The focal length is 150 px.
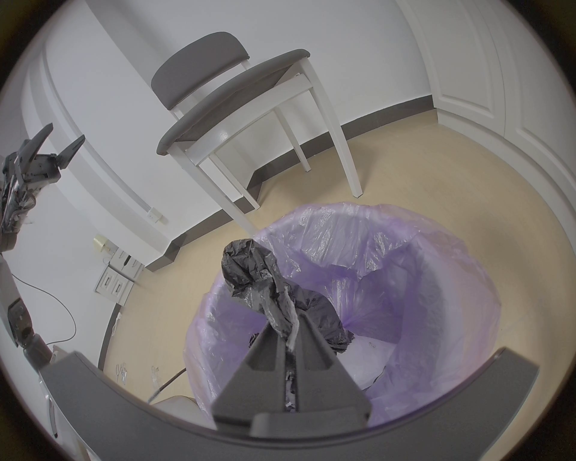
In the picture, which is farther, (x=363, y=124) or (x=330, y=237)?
(x=363, y=124)

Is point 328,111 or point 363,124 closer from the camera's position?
point 328,111

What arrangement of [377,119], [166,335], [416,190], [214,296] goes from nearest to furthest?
[214,296]
[416,190]
[166,335]
[377,119]

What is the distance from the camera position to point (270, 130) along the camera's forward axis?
2.493 ft

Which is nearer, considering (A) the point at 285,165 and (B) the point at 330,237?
(B) the point at 330,237

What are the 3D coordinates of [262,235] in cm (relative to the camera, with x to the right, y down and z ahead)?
(-3.1, 0.5, 19.1)

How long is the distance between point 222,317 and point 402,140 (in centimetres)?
86.7

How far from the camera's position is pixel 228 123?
0.26 meters

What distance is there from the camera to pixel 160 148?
0.748ft

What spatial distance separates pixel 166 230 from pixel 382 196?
1.29 meters

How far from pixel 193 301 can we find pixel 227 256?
27.73 inches

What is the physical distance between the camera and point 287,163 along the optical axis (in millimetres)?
894

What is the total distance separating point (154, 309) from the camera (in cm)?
74.6

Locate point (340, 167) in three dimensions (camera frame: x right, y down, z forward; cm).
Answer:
(23.5, -28.5, 64.4)

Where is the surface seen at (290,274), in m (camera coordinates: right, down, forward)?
(0.003, 0.055, 0.193)

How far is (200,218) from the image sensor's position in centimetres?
86.7

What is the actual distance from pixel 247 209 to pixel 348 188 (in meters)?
0.52

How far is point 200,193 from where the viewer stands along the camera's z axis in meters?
0.74

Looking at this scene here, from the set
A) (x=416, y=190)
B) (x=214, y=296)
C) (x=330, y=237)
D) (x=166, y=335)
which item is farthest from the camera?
(x=166, y=335)

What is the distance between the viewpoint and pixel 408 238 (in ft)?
0.31

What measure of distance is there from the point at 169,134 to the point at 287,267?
12.51 inches

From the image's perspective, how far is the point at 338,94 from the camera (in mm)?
611

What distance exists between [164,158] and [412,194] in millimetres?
1024
